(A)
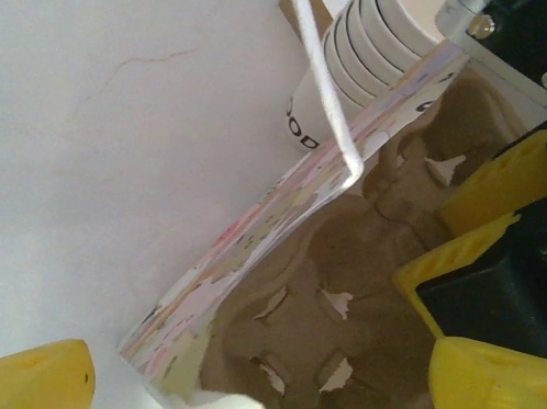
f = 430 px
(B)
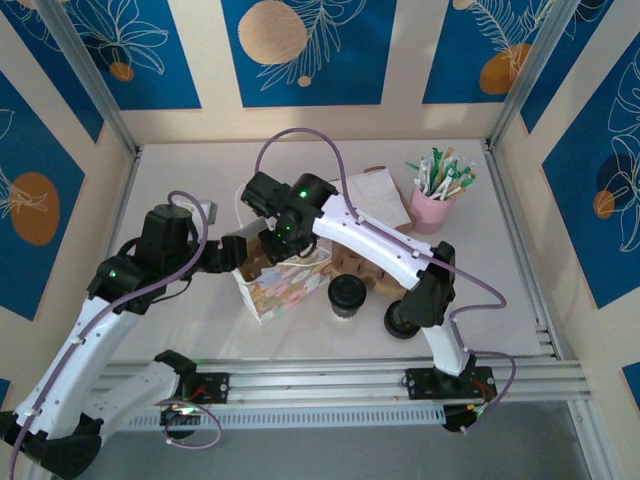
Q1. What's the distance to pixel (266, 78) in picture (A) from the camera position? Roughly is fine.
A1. Somewhere near 43 cm.

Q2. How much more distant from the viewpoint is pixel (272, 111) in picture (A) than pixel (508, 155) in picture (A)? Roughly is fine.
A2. About 25 cm further away.

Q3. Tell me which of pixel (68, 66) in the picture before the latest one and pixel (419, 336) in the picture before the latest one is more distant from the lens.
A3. Probably pixel (68, 66) in the picture before the latest one.

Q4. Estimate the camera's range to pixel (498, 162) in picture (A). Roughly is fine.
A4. Approximately 17 cm.

